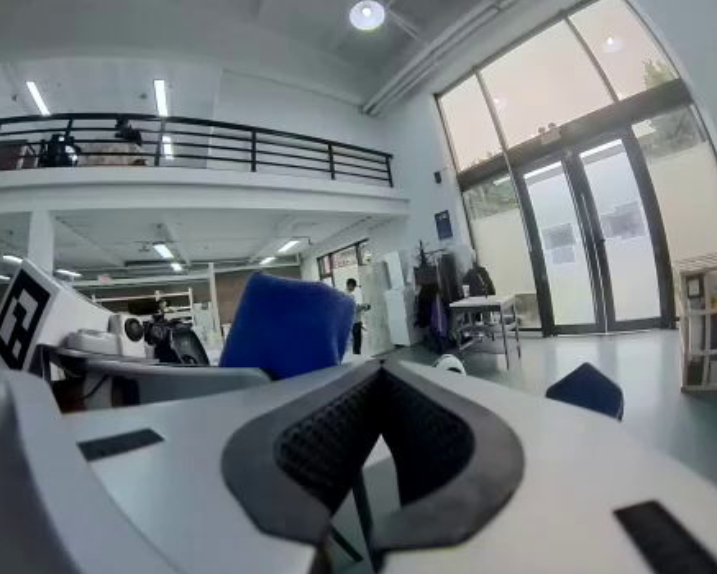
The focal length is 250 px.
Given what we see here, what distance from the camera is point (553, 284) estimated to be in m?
2.736

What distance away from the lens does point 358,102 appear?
4.066 meters

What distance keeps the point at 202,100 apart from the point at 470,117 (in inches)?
168.16

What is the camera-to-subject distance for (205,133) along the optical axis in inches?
107.58

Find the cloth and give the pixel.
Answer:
[289,323]

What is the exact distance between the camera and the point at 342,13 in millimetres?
2669

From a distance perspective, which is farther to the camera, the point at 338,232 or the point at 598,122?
the point at 338,232

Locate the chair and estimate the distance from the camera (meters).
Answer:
[588, 389], 0.621 meters

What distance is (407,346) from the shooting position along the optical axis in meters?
4.273

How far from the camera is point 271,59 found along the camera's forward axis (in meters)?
3.082

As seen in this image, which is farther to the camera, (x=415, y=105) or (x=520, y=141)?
(x=415, y=105)

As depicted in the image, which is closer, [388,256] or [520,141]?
[520,141]

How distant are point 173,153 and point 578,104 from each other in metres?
5.405

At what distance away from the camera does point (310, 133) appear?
3582mm

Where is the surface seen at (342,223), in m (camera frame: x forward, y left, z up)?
(5.357, 0.378, 1.384)

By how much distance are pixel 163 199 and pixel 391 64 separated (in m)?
4.697

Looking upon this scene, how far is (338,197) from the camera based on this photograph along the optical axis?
355.8 cm

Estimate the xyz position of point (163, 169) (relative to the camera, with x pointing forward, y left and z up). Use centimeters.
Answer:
(225.6, 225.0, 121.4)

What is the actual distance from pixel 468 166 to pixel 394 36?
9.672ft
